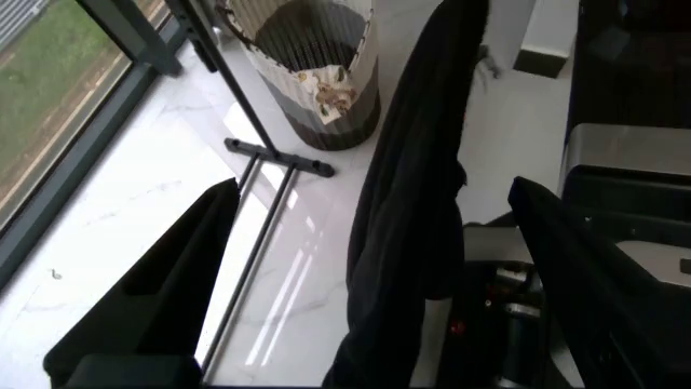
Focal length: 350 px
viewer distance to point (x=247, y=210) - 44 inches
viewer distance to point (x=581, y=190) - 14 inches
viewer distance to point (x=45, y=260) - 44 inches
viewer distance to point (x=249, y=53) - 33 inches
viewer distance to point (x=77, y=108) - 48 inches
